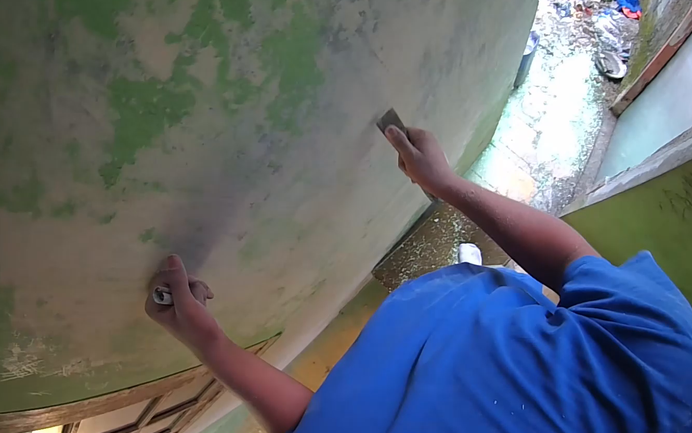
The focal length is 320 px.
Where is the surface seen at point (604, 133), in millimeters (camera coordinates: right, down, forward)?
(1630, -491, 1472)

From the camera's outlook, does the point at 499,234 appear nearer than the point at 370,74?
No

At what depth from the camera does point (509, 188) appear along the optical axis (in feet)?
5.388

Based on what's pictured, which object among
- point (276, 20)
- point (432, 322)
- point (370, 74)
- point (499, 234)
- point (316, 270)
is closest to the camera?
point (276, 20)

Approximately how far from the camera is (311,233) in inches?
22.52

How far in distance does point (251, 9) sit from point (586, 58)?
2391 millimetres

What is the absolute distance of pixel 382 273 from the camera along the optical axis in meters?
1.446

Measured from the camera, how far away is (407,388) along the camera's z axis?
0.756ft

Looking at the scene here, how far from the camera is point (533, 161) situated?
1628 millimetres

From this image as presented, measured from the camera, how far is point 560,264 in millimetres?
336

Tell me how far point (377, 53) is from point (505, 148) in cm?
165.4

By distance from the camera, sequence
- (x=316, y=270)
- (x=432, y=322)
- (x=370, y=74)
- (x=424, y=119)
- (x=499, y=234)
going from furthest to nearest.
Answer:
(x=316, y=270), (x=424, y=119), (x=499, y=234), (x=370, y=74), (x=432, y=322)

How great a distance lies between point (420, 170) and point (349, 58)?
20.5cm

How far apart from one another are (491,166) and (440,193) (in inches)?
57.62

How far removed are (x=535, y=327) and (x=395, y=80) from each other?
1.133 feet

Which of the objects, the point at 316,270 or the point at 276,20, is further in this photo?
the point at 316,270

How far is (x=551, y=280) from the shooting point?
1.154 feet

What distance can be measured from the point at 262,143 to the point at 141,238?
149 mm

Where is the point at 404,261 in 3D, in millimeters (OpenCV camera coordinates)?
(266, 206, 1426)

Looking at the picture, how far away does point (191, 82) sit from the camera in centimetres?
18.7

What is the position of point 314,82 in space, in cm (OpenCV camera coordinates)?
(-3.1, -12.9, 28.8)

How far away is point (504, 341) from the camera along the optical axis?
20.9cm
